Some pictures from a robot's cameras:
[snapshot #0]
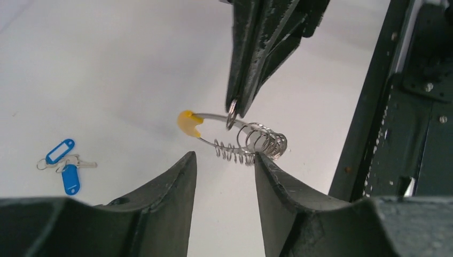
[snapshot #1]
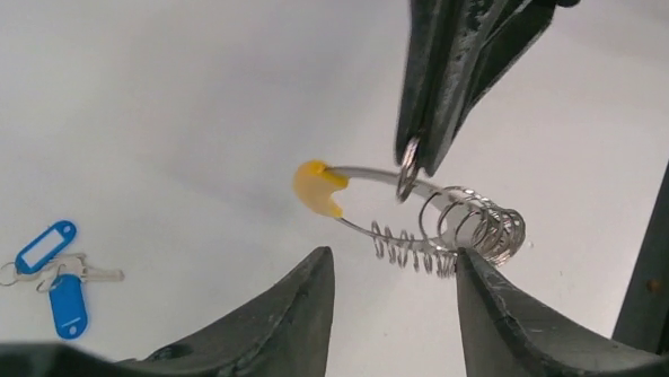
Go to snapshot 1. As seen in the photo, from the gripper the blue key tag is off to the left.
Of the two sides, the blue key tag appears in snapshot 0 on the left.
